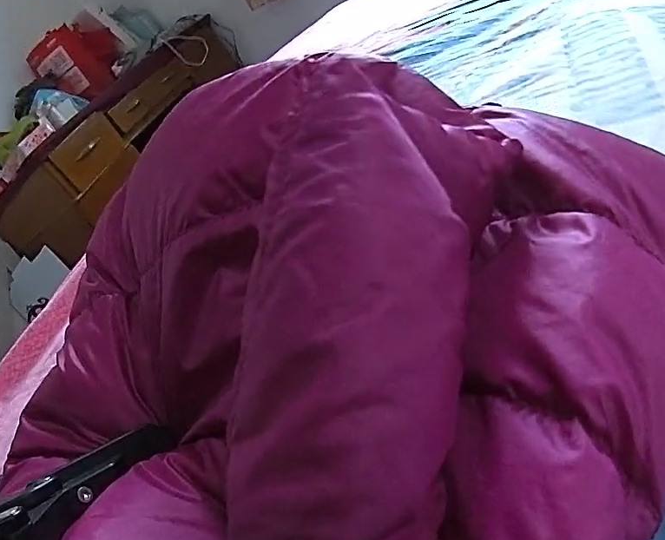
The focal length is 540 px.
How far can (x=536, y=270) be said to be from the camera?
0.083 meters

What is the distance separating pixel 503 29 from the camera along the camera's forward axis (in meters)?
0.382

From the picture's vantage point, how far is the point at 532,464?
0.216 feet

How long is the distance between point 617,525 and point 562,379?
2.3 cm

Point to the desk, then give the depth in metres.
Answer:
(84, 161), 1.529 metres

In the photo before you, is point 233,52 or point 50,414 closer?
point 50,414

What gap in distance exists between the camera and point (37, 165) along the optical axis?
1.420 meters

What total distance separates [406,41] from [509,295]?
18.82 inches

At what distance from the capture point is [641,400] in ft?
0.228

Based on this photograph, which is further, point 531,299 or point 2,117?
point 2,117

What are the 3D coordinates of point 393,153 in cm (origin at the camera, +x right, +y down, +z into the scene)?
(0.9, -1.8, 7.9)

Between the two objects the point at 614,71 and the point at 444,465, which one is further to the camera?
the point at 614,71

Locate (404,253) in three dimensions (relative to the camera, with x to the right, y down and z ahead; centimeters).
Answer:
(1.0, -0.2, 7.2)

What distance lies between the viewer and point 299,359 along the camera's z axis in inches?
2.68

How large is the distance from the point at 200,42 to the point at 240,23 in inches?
7.85

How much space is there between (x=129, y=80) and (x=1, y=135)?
1.798 feet

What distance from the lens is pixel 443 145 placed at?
0.299ft

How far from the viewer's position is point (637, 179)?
94 mm
